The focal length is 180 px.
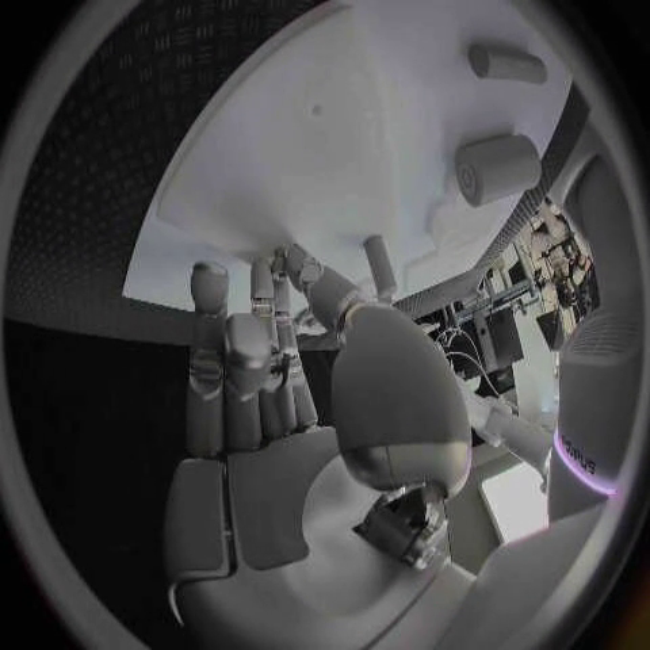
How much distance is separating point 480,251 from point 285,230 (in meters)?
0.31

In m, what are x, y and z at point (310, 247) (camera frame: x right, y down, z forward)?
(-0.007, -0.043, 0.122)

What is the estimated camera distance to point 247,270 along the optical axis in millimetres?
144

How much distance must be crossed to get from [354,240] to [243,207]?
0.08m

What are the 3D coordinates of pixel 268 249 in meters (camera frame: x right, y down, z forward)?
(-0.034, -0.039, 0.113)

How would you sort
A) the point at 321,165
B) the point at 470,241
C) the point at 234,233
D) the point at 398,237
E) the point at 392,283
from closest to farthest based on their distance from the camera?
the point at 321,165
the point at 234,233
the point at 392,283
the point at 398,237
the point at 470,241

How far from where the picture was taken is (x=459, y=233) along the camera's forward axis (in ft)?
0.53

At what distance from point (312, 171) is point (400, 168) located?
54 millimetres

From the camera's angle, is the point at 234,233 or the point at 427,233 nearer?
the point at 234,233

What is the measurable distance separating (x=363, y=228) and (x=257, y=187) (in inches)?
2.94

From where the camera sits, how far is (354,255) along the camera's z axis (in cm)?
14.5

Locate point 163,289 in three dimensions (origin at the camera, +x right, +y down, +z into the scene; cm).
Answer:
(-14.2, -2.5, 12.7)

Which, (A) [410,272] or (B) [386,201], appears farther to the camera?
(A) [410,272]

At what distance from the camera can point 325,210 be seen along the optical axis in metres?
0.10

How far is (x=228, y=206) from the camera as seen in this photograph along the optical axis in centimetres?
7.6

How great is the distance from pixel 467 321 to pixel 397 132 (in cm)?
134.7

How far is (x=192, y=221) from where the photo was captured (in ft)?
0.25

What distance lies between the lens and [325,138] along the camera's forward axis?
0.06 meters

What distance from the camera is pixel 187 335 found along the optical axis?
234 millimetres

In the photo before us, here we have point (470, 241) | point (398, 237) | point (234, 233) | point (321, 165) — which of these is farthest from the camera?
point (470, 241)

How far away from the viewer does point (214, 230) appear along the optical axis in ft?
0.28

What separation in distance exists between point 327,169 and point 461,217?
0.15 meters

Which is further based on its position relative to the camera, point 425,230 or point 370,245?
point 425,230
